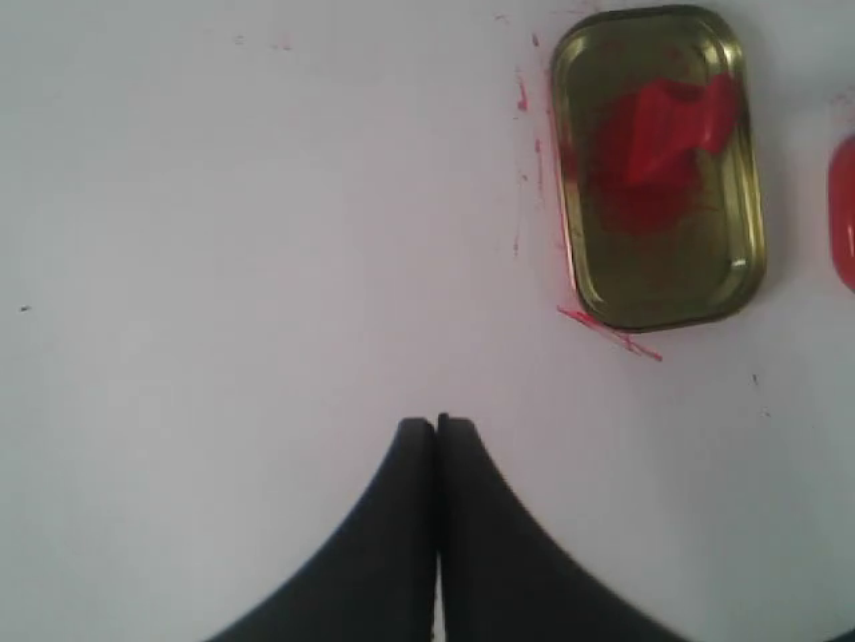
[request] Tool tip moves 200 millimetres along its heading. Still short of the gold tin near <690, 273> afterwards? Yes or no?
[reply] No
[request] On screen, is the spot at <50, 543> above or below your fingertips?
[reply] In the photo, the spot at <50, 543> is below the fingertips.
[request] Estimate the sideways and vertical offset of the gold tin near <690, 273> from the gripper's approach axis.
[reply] Move 11.3 centimetres right and 2.2 centimetres down.
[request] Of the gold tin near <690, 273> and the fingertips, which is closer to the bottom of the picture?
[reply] The fingertips are closer to the bottom edge than the gold tin near <690, 273>.
